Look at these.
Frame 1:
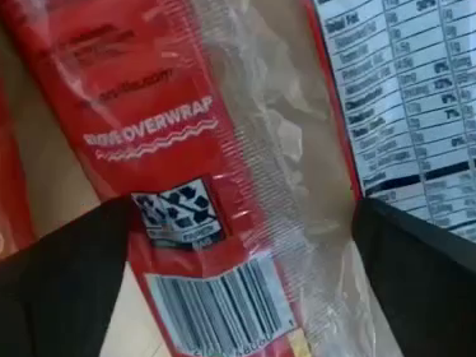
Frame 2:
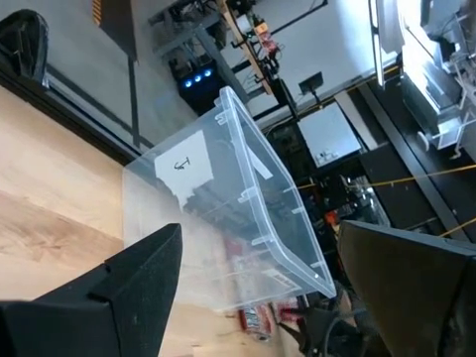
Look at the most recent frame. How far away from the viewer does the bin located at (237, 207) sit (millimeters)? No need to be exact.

278

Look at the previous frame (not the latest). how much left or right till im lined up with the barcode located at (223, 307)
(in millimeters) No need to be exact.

left: 6

